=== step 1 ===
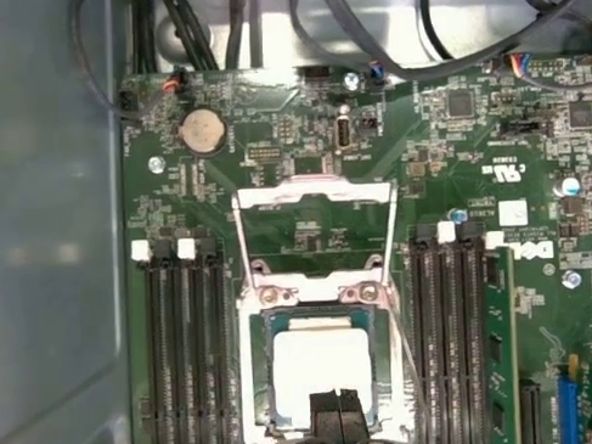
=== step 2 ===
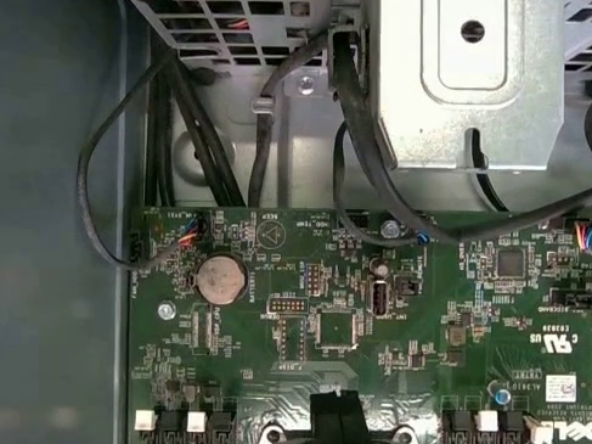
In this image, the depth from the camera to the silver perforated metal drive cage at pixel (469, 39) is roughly 12.2 centimetres.
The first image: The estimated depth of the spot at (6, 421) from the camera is 14.3 centimetres.
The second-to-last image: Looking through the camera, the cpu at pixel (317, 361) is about 21.9 centimetres away.
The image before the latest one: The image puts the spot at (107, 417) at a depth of 21.0 centimetres.
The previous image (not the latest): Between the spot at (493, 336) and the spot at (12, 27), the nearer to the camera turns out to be the spot at (12, 27).
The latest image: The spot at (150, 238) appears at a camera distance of 20.6 centimetres.
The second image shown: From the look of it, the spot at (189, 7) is 15.5 centimetres from the camera.
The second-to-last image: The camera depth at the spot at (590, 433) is 20.4 centimetres.
